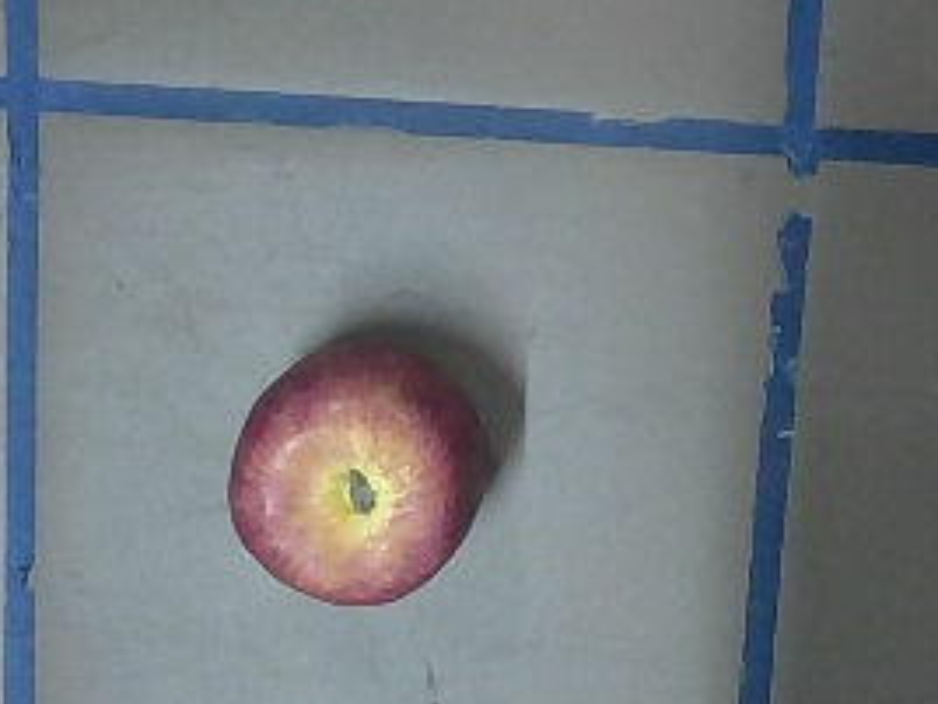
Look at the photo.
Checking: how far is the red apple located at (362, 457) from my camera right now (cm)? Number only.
45.7
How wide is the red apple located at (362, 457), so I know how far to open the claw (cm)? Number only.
7.0
